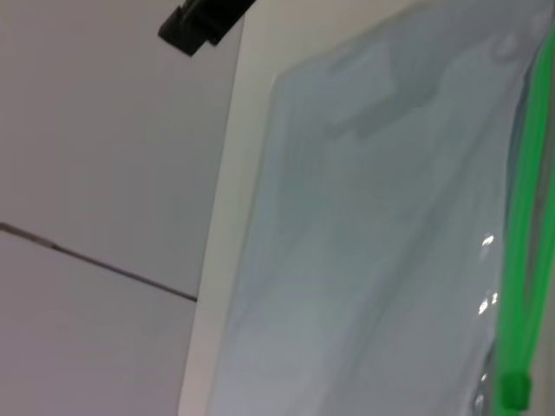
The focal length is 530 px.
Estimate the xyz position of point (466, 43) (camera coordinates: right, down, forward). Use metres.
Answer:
(0.113, -0.097, 0.310)

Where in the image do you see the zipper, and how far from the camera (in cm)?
[530,200], 23.9 cm

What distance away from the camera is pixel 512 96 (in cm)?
27.1

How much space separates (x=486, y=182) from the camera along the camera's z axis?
0.854 feet

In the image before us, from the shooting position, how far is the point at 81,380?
1.089 feet

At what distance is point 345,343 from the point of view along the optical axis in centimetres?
28.4

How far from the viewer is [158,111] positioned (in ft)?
1.443

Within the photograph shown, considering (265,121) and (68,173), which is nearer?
(68,173)

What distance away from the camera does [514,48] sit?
28.2 centimetres

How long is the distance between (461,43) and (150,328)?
0.906 feet

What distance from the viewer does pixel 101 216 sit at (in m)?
0.372

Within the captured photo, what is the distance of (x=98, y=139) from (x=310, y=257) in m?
0.180

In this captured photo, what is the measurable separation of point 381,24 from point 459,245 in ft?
0.645

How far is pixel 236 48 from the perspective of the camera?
0.549 m

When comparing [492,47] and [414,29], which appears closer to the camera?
[492,47]

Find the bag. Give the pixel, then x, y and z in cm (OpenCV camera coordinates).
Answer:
(372, 243), at (5.7, 1.9, 30.0)

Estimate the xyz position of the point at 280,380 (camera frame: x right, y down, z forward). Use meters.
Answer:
(0.005, 0.099, 0.309)

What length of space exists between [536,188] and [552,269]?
4.0cm

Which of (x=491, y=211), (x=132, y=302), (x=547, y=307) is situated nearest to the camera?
(x=547, y=307)
